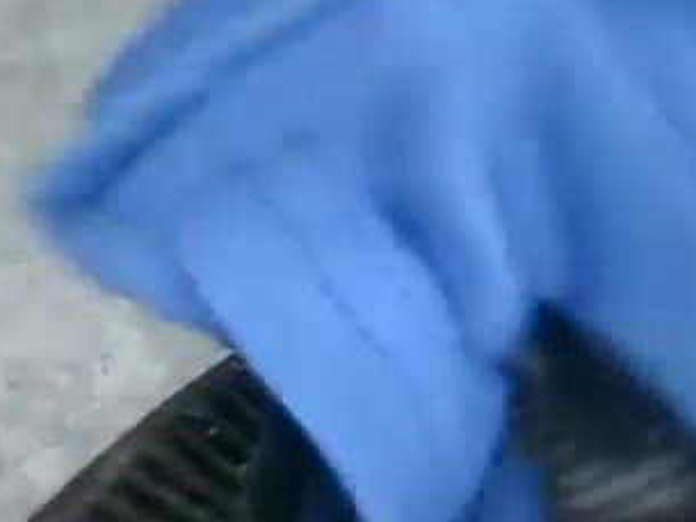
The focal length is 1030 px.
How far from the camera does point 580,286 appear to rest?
0.376 feet

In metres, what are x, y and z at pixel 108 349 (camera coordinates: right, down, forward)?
(-0.027, 0.010, 0.120)

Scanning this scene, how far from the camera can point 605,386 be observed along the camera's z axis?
109 millimetres

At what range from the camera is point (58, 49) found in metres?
0.102

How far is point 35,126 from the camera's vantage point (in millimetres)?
106

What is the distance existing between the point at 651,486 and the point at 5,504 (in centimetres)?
8.0

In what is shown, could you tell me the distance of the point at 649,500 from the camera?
0.095 m

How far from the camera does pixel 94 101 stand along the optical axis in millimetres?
104

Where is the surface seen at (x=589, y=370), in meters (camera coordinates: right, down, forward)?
(0.026, 0.012, 0.111)

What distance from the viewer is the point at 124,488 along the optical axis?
0.326ft

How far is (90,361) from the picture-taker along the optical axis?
121mm

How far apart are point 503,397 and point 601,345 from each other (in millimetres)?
13

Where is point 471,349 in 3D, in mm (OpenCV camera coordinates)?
(13, 10, 111)

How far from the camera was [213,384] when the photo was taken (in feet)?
0.370

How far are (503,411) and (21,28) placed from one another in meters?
0.063
